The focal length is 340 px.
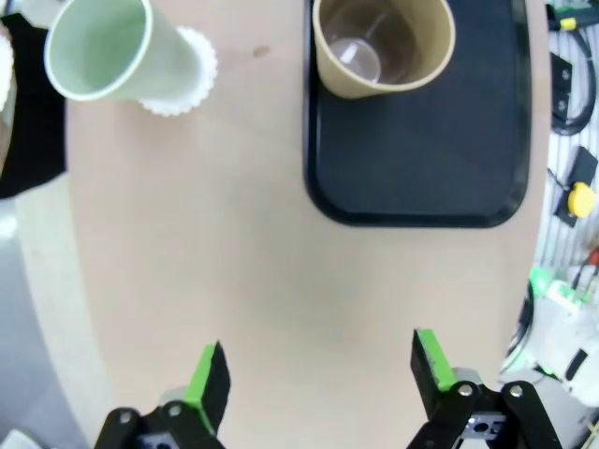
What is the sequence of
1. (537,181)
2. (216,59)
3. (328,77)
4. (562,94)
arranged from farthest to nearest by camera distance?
(562,94)
(537,181)
(216,59)
(328,77)

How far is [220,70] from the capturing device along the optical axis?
319 mm

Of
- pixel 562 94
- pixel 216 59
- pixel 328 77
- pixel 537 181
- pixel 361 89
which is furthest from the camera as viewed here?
pixel 562 94

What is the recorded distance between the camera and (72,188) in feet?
1.16

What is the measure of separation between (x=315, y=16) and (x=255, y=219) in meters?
0.23

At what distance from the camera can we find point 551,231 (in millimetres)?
509

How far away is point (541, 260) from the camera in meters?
0.52

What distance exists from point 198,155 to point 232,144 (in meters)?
0.04

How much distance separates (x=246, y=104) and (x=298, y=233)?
146 millimetres

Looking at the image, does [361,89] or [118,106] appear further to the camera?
[118,106]

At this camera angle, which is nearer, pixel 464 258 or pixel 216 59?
pixel 216 59

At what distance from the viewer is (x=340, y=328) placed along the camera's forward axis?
0.40 meters

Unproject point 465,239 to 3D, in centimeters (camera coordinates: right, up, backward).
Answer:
(19.8, -1.1, -36.9)

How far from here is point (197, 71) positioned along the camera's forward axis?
31.3cm

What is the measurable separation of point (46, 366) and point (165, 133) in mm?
2000

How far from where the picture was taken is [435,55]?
0.19 m

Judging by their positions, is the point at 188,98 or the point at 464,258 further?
the point at 464,258

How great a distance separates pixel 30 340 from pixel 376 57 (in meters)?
2.15

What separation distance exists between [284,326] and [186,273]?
0.13 m

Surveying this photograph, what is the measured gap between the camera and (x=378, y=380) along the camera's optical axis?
42.4 cm

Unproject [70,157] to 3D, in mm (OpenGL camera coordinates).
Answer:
(-272, 88, -342)

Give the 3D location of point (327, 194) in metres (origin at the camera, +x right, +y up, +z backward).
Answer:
(0.031, 0.038, -0.353)

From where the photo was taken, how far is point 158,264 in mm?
378
